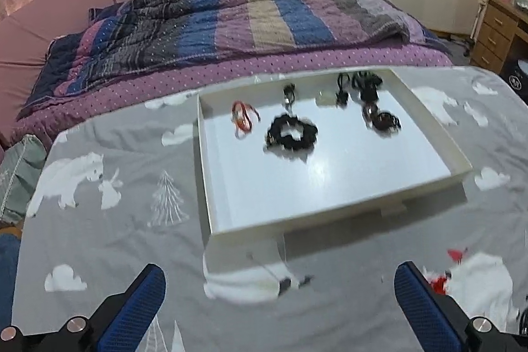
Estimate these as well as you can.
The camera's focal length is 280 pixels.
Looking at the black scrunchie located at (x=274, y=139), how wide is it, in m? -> Close to 0.064 m.
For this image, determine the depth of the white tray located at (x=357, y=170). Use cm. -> 34.4 cm from the camera.
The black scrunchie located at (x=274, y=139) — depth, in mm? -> The black scrunchie located at (x=274, y=139) sits about 361 mm away.
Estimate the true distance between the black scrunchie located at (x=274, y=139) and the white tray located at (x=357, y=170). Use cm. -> Best guess: 11.4 cm.
